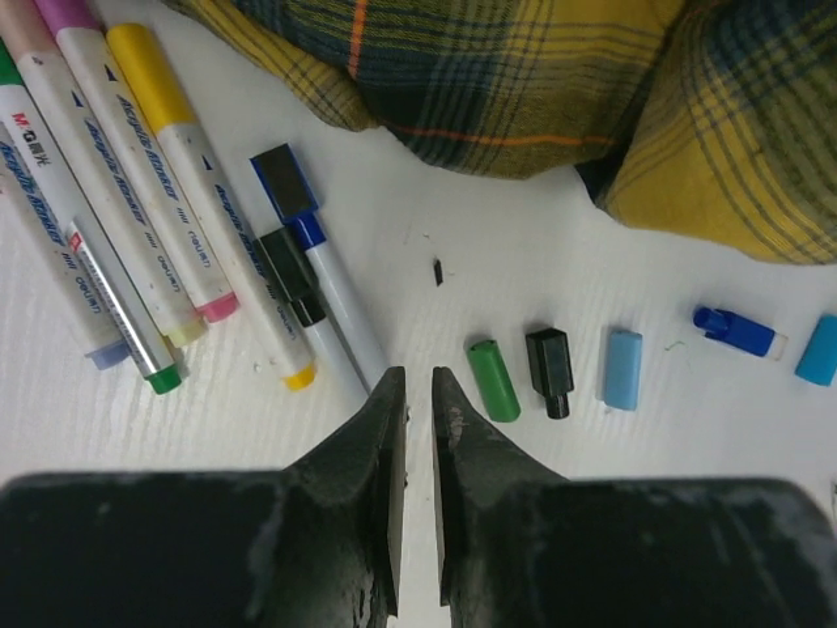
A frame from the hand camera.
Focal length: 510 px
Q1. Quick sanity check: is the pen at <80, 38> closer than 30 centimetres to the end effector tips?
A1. yes

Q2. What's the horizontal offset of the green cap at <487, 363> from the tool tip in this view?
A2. 2.5 centimetres right

